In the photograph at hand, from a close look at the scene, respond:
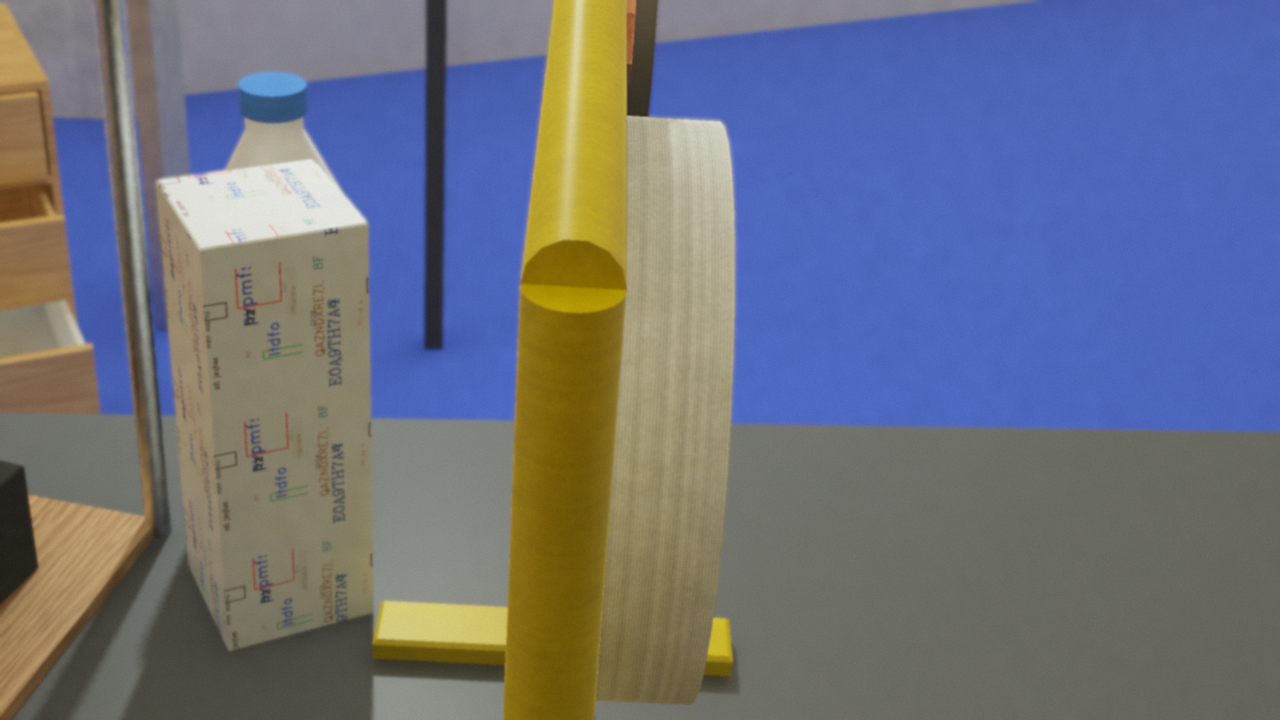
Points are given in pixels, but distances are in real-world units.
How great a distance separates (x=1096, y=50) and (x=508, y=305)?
88.72 inches

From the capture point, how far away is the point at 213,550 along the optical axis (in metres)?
0.711

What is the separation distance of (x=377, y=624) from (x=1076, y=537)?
14.34 inches

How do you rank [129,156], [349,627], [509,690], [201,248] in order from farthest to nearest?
[349,627]
[129,156]
[201,248]
[509,690]

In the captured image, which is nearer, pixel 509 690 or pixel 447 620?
pixel 509 690

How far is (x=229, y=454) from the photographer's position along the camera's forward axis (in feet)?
2.210

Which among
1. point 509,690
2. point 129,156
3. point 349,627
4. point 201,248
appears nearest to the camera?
point 509,690

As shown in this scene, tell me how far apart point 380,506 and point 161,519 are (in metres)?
0.107

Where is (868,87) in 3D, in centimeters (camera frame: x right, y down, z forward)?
(57.7, -68.9, 411.5)

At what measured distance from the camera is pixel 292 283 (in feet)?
2.130

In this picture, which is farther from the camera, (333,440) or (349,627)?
(349,627)

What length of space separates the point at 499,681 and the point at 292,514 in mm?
117

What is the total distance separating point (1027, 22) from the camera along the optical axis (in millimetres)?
4667

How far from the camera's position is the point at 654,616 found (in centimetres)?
25.1

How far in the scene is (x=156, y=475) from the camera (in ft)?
2.534

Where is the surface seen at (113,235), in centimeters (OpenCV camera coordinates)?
(-100.9, -23.9, 312.2)

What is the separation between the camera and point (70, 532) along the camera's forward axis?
0.777 metres

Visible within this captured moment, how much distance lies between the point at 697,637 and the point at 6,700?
51.3cm

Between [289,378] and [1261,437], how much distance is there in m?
0.576

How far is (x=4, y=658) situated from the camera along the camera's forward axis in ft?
2.293

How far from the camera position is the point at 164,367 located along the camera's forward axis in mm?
2723

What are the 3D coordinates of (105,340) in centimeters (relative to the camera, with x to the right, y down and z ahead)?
(-91.4, -3.3, 278.4)
